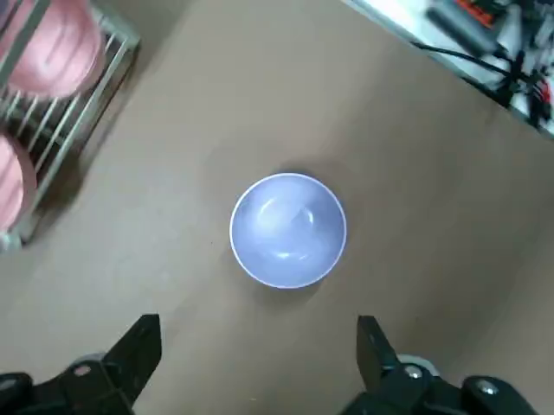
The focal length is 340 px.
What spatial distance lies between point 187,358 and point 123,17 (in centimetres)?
44.7

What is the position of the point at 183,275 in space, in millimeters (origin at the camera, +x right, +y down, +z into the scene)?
(-127, 84, 446)

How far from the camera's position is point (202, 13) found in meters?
0.411

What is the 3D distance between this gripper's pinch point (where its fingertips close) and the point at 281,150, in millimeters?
307

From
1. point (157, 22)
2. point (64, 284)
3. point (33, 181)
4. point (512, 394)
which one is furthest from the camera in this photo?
point (64, 284)

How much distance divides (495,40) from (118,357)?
529mm

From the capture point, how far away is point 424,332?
46.5 centimetres

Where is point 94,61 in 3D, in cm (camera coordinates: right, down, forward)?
(-19.1, -15.7, 34.7)

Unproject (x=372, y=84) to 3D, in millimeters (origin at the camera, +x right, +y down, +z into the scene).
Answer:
(120, -164, 427)

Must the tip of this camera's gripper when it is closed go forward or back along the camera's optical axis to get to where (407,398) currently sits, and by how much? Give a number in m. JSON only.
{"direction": "back", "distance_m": 0.073}

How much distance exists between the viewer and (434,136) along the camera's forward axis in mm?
437

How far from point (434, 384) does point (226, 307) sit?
15.26 inches

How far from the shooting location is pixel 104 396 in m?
0.079

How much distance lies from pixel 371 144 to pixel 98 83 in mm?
351

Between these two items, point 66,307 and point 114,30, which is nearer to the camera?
point 114,30

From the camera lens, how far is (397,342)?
46.6cm

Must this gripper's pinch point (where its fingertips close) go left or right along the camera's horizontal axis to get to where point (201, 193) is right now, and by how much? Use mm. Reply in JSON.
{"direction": "left", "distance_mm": 92}

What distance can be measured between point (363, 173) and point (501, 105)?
20.2 centimetres

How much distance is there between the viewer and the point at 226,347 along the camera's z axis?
457 mm

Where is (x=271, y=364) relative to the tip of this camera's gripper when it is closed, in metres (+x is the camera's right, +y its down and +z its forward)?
(-0.002, 0.160, 0.306)

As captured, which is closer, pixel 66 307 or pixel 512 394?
pixel 512 394

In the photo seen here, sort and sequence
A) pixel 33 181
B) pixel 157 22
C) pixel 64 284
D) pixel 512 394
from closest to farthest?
pixel 512 394
pixel 33 181
pixel 157 22
pixel 64 284

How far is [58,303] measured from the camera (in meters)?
0.443

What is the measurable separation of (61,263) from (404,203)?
1.512 feet

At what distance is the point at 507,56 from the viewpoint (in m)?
0.429

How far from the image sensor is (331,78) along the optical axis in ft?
1.394
